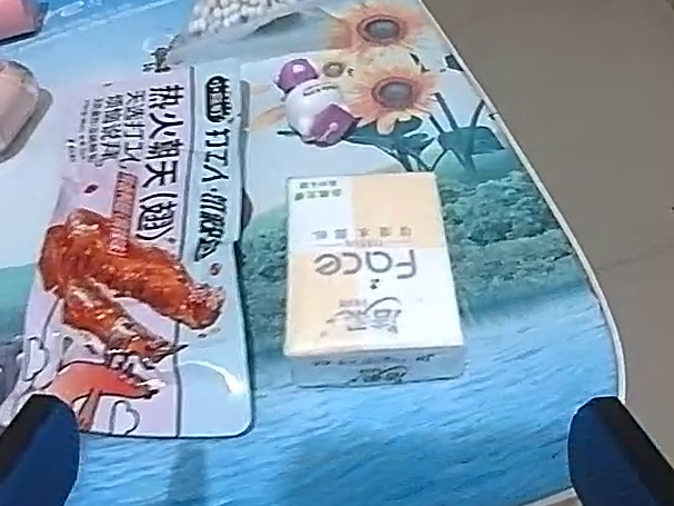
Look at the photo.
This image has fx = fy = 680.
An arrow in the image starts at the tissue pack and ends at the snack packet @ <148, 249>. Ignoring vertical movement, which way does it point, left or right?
Left.
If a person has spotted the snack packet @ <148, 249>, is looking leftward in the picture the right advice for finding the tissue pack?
No.
